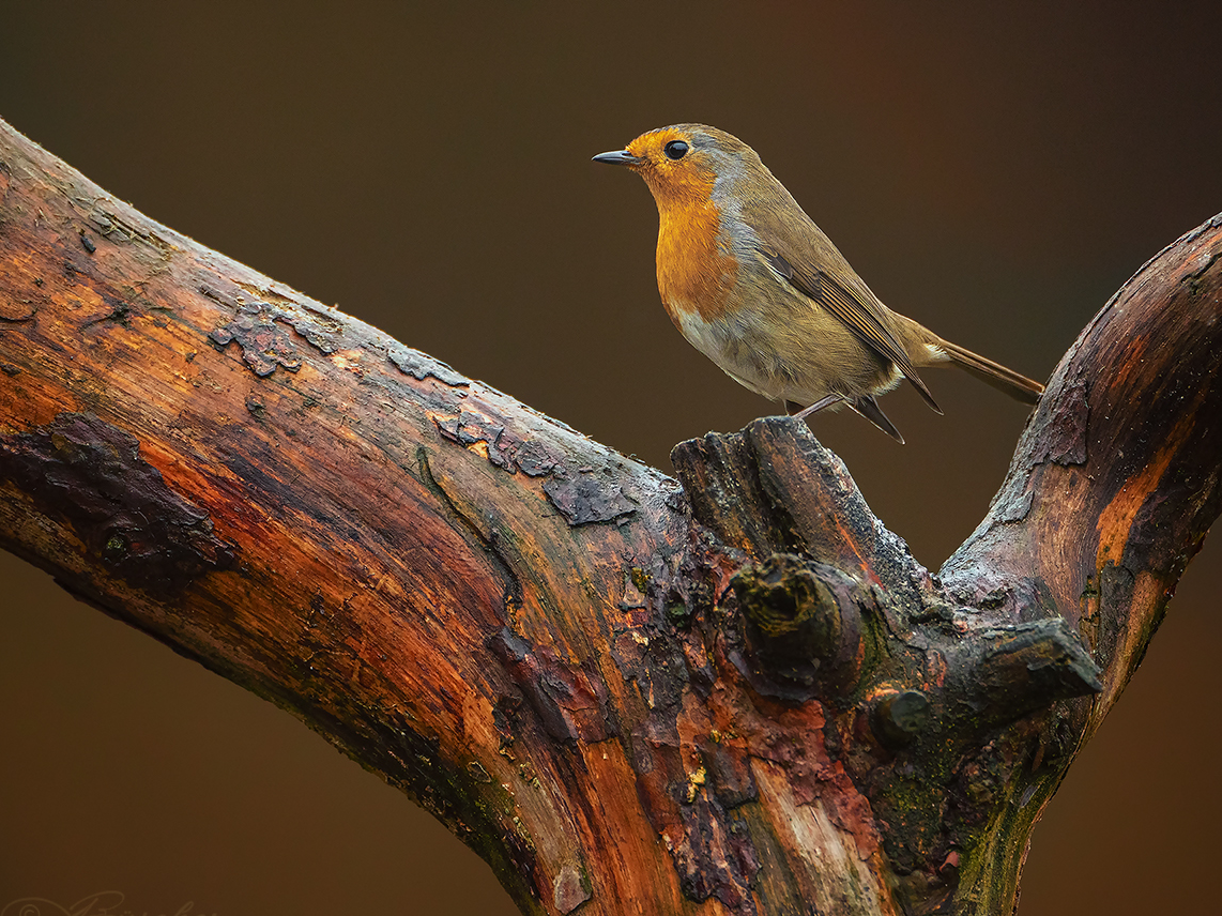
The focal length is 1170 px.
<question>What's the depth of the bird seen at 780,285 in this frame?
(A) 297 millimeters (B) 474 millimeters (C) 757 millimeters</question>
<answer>A</answer>
